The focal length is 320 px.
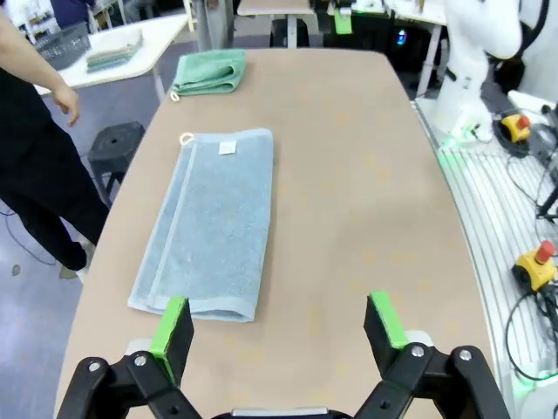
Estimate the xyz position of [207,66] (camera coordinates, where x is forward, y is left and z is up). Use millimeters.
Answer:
(750, 181, 385)

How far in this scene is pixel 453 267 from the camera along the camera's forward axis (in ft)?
1.373

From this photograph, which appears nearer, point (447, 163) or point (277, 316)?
point (277, 316)

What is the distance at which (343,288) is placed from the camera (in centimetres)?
41.0

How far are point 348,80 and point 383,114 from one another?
0.515ft

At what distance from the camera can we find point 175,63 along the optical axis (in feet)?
8.469

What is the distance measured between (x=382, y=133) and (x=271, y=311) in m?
0.415

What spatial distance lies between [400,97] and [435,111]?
207 mm

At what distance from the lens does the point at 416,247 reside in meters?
0.443

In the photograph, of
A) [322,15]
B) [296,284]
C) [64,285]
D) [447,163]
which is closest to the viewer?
[296,284]

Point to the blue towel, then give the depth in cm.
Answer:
(209,218), 48.6 cm

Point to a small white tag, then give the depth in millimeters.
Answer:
[228,147], 584 millimeters

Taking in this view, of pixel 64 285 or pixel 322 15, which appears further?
pixel 64 285

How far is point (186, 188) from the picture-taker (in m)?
0.529

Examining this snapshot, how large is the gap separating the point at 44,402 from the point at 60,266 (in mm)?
748

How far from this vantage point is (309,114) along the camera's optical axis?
64.4 centimetres

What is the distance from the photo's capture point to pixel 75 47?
1004 millimetres

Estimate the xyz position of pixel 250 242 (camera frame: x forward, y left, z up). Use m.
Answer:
(0.455, 0.039, -0.039)

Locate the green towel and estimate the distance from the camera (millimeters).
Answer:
[209, 72], 726 millimeters

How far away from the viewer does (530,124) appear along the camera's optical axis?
2.376ft
